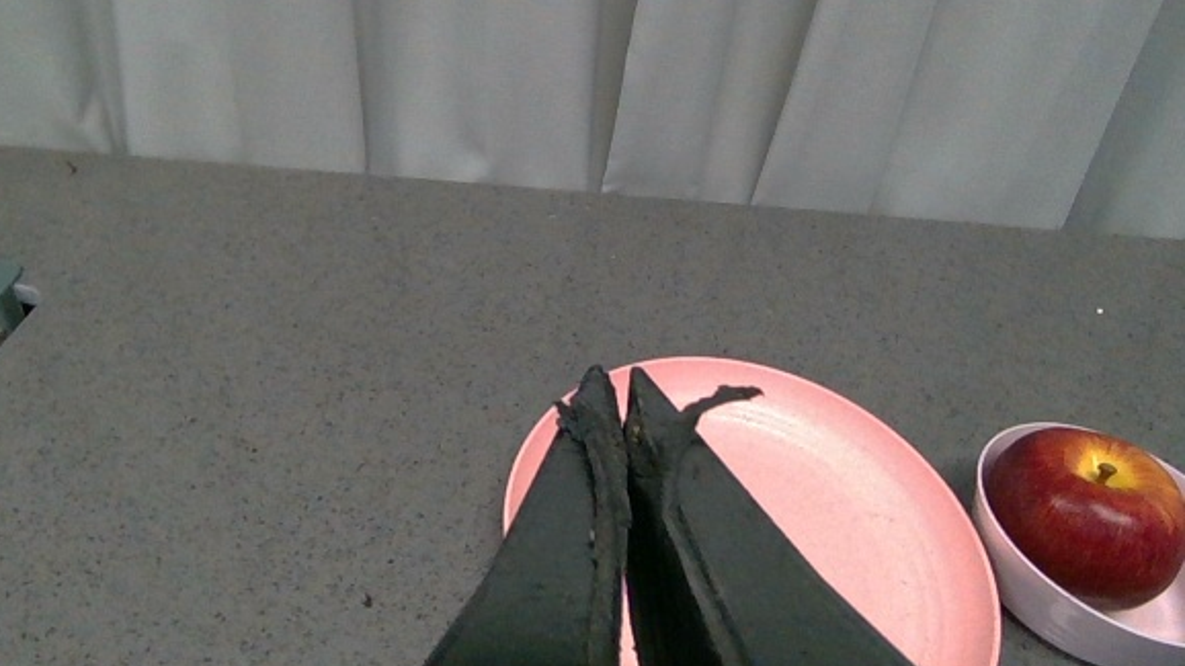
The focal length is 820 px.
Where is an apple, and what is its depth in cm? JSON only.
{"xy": [1091, 509], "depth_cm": 35.4}
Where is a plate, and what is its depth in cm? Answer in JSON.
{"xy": [868, 511], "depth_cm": 41.9}
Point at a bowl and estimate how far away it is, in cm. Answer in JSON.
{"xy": [1136, 642], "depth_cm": 33.9}
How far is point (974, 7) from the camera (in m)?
0.593
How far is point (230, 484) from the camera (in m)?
0.423
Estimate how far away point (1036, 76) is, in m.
0.614
